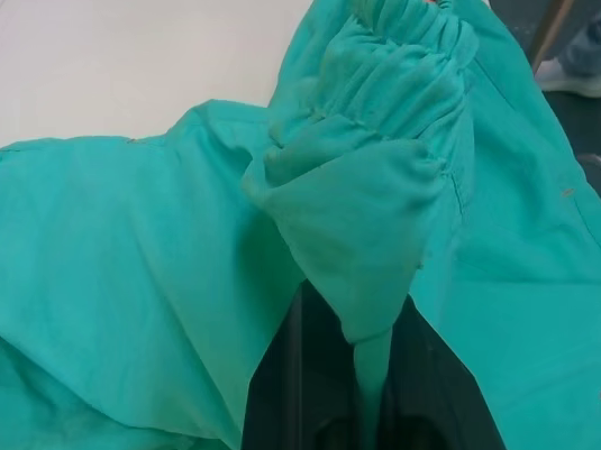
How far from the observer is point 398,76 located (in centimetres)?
7.8

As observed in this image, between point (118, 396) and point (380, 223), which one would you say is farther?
point (118, 396)

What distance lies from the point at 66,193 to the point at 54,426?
0.095m

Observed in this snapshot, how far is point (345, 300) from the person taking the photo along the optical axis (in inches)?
2.51

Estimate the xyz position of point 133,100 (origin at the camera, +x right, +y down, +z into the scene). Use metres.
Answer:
(-0.105, -0.078, 0.284)

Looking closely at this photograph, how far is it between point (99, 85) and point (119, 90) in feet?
0.049

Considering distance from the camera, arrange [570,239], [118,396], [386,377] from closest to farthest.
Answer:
[386,377], [118,396], [570,239]

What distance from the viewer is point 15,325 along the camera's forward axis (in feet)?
0.526

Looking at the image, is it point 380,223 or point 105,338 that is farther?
point 105,338

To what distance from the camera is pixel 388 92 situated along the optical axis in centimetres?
7.8

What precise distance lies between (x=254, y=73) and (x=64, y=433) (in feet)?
0.750

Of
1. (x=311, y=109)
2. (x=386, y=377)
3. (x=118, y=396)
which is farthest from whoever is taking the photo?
(x=118, y=396)

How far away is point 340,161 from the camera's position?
0.065 meters

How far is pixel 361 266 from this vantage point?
63 millimetres

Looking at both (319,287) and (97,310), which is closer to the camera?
(319,287)

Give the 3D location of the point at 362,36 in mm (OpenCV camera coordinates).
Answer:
(12, -37, 87)

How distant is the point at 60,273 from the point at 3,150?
85mm

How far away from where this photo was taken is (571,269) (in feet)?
0.626

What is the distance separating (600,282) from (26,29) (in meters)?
0.393

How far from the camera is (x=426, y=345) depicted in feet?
0.205

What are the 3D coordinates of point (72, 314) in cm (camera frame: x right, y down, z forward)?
(-8.4, 3.3, 16.3)

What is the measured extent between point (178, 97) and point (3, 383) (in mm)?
189

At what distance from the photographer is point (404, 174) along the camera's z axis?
0.205 ft
